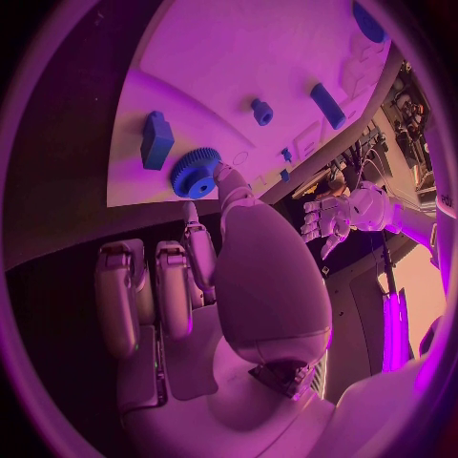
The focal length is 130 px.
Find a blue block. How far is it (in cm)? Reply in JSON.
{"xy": [157, 142], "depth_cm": 5.6}
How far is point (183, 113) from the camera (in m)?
0.073
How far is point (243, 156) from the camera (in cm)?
15.9
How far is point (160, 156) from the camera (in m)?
0.065
